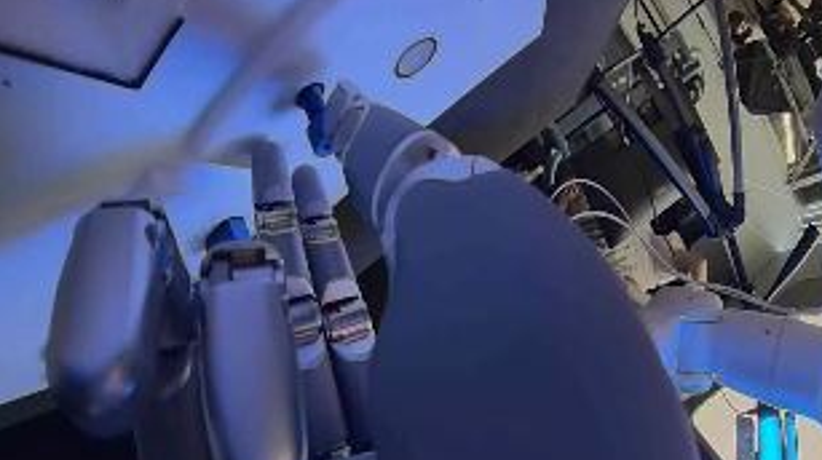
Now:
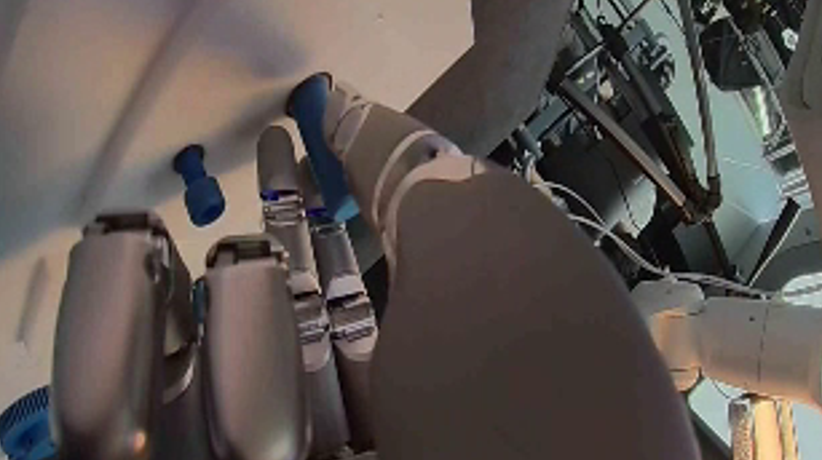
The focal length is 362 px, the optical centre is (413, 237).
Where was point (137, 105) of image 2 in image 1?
[286, 35]
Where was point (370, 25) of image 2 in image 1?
[473, 5]
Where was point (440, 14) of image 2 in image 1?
[523, 5]
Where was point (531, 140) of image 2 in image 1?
[559, 138]
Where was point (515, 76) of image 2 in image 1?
[564, 71]
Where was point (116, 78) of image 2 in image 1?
[276, 5]
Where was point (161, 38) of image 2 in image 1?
out of view
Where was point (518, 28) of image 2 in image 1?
[576, 26]
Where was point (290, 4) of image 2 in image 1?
out of view
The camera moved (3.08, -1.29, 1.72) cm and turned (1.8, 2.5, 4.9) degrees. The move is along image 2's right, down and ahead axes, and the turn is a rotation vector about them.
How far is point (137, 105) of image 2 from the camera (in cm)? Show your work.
Match in image 1: (286, 35)
Lens distortion: too large to triangulate
Depth ≈ 8.3 cm
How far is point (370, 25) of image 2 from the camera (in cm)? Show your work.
Match in image 1: (473, 5)
Lens distortion: too large to triangulate
Depth ≈ 13.8 cm
